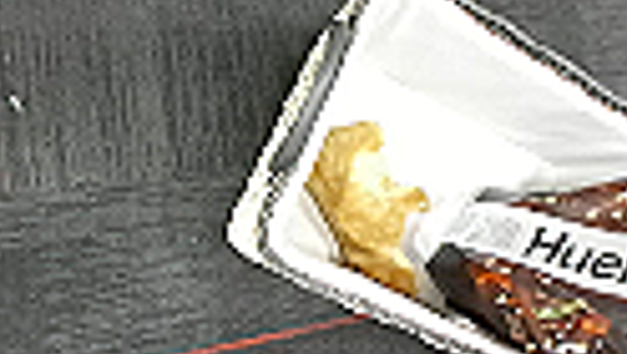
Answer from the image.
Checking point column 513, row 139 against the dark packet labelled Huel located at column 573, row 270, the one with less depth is the dark packet labelled Huel located at column 573, row 270.
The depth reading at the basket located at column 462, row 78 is 19.1 in.
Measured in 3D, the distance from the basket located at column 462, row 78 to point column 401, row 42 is 3.0 in.
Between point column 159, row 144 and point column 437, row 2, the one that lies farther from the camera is point column 159, row 144.
